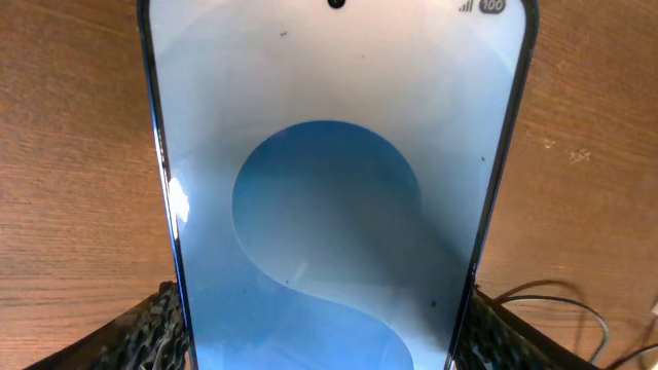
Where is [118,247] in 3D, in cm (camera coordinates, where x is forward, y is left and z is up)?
(18.8, 12.0, -3.5)

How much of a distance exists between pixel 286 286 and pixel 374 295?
0.073 ft

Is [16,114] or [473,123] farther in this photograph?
[16,114]

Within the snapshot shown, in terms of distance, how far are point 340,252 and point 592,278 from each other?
1.187 feet

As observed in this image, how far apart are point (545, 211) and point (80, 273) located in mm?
331

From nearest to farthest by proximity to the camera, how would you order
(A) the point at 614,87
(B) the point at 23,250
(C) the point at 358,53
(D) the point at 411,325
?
(C) the point at 358,53 < (D) the point at 411,325 < (B) the point at 23,250 < (A) the point at 614,87

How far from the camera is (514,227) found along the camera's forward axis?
0.270 metres

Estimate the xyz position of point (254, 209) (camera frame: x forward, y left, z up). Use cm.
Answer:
(7.7, 1.7, -0.5)

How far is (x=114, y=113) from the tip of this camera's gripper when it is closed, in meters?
0.145

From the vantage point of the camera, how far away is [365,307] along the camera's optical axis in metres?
0.085

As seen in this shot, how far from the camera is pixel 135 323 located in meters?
0.069

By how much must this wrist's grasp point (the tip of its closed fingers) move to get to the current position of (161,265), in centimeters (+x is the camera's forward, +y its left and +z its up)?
(10.4, 9.9, -1.4)

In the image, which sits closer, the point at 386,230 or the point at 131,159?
the point at 386,230

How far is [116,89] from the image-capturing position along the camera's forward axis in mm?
162

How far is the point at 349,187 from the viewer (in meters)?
0.074

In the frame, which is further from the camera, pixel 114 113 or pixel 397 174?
pixel 114 113

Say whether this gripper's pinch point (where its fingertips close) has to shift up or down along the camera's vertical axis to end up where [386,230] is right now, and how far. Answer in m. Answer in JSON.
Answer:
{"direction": "up", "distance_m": 0.023}

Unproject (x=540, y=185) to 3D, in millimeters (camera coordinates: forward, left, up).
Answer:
(262, -166, 0)

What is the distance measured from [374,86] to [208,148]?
37mm

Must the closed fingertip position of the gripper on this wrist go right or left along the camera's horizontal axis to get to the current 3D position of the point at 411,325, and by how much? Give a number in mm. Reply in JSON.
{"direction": "right", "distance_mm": 23}

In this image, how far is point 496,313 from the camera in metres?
0.076

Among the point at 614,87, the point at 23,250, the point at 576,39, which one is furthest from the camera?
the point at 614,87

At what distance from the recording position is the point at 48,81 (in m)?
0.153

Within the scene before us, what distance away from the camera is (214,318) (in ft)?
0.287

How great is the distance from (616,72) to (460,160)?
10.35 inches

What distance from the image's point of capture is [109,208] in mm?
179

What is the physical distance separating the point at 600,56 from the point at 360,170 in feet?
0.860
